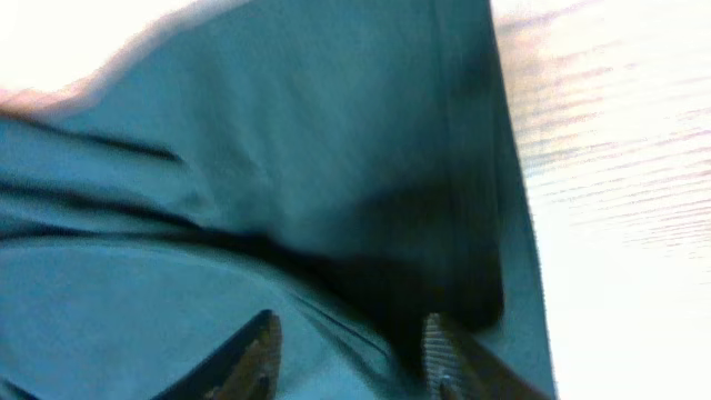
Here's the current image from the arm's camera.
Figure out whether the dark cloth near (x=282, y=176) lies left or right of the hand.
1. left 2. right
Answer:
1.
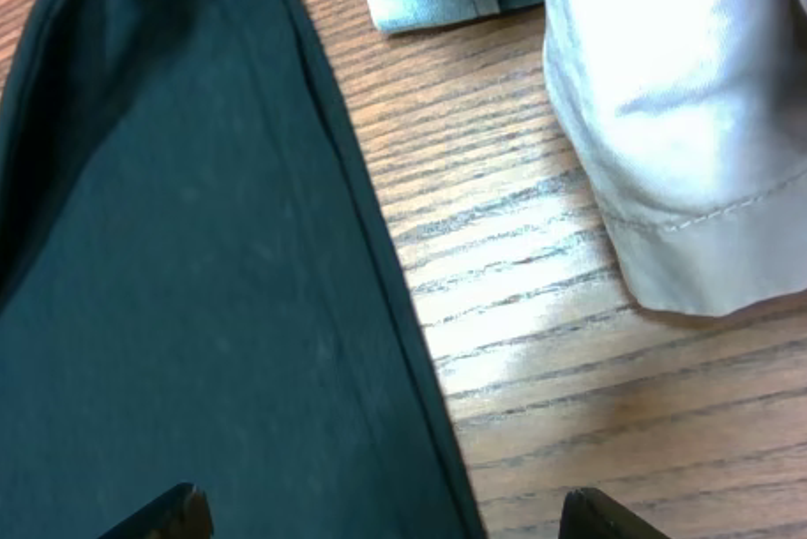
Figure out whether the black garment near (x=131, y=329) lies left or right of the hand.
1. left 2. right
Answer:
1.
